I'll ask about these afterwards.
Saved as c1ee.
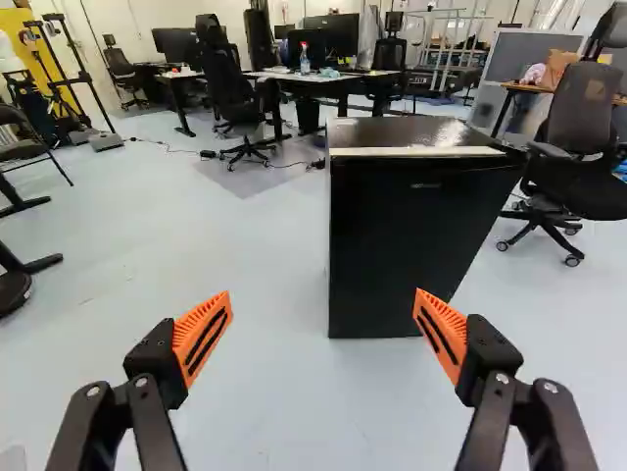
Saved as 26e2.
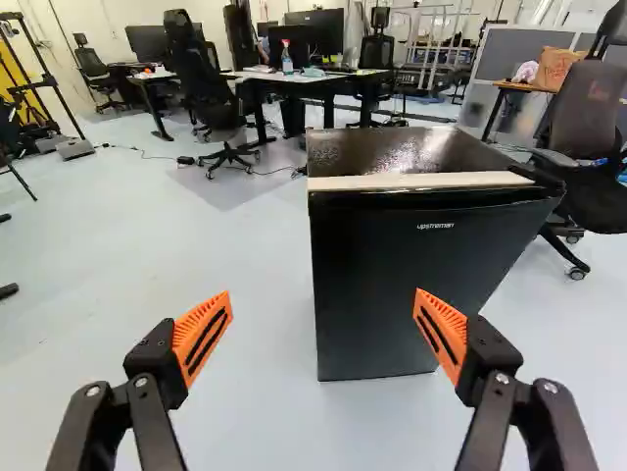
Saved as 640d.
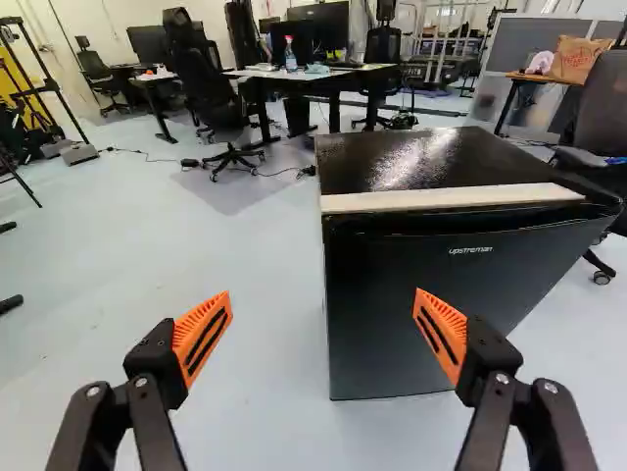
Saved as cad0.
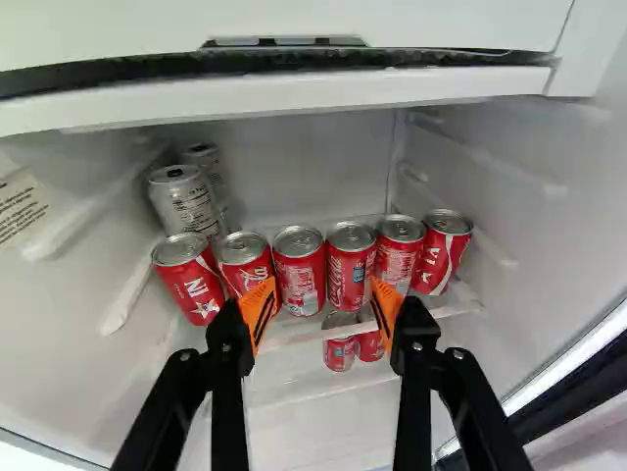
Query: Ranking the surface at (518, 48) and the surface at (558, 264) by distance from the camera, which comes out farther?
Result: the surface at (558, 264)
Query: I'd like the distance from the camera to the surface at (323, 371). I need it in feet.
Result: 1.3 feet
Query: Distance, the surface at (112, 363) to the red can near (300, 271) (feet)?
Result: 0.6 feet
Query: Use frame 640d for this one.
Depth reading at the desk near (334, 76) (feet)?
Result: 5.1 feet
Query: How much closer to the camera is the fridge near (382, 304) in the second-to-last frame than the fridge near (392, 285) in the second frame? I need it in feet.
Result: 0.3 feet
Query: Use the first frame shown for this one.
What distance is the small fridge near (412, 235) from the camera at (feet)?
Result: 2.2 feet
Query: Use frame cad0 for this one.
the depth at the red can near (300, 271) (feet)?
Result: 0.8 feet
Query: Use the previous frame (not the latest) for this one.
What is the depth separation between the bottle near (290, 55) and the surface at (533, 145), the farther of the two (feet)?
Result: 3.2 feet
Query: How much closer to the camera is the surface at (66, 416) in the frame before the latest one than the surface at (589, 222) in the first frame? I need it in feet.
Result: 5.4 feet
